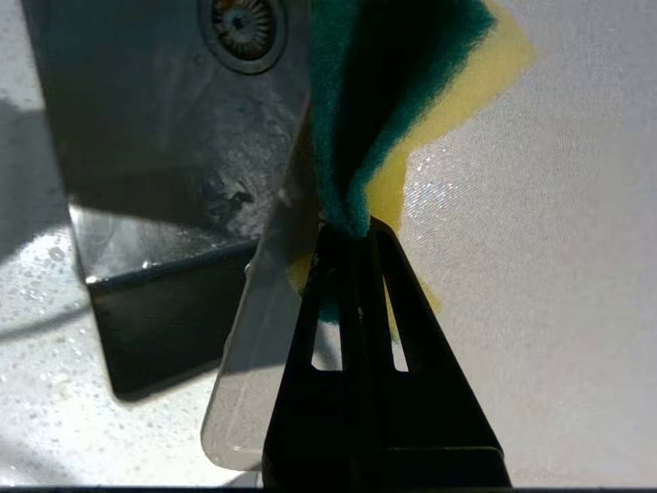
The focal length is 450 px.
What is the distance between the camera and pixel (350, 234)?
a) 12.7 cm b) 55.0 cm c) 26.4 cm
a)
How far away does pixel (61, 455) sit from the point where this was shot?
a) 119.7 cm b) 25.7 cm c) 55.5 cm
b)
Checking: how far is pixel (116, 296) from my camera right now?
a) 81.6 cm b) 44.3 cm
b)
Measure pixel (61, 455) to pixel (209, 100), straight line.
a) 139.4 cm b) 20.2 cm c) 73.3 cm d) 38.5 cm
d)
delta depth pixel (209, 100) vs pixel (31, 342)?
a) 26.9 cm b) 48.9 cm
a)
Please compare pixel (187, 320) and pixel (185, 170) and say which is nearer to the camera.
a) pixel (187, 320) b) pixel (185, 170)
a)
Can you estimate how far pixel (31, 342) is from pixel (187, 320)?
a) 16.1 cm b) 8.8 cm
a)
